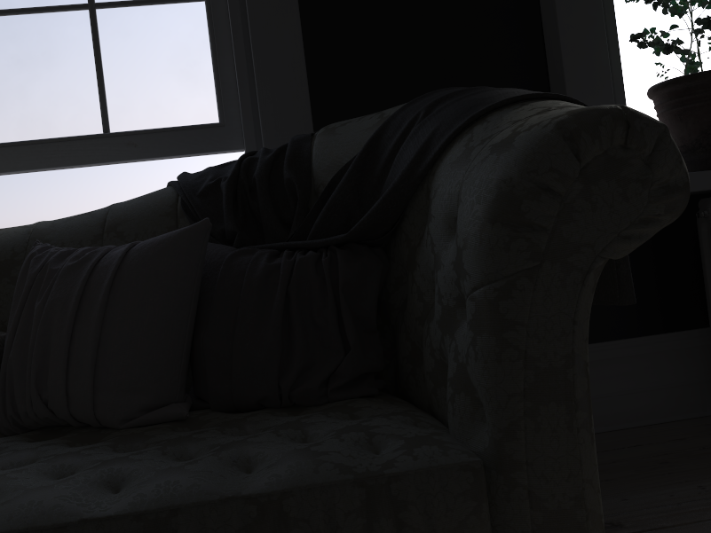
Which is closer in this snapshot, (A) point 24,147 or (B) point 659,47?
(A) point 24,147

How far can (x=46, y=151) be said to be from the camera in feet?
8.70

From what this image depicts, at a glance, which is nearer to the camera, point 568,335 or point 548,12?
point 568,335

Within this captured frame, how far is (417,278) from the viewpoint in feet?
5.40

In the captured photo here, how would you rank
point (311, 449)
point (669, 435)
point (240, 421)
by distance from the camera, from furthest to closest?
point (669, 435) > point (240, 421) > point (311, 449)

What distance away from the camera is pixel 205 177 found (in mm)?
2177

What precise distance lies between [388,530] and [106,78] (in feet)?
6.79

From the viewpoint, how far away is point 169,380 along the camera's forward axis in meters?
1.69

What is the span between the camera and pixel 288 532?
1.16 m

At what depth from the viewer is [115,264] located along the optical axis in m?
1.74

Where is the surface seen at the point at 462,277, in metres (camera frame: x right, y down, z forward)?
(0.18, 0.02, 1.33)

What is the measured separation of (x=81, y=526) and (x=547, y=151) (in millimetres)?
894

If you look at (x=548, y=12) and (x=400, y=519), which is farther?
(x=548, y=12)

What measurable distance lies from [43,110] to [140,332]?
135 cm

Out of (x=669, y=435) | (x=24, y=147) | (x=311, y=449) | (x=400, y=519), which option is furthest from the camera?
(x=669, y=435)

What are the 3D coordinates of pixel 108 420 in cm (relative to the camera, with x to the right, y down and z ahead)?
(-51, 32, 162)

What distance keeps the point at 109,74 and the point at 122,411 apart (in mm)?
1507

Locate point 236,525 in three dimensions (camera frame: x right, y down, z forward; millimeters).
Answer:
(-174, 380, 1155)

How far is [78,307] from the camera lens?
1721 millimetres

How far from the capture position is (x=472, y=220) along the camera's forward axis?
1.30m

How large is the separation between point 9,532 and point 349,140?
121 cm

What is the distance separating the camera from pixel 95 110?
106 inches

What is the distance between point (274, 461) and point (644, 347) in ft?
7.02
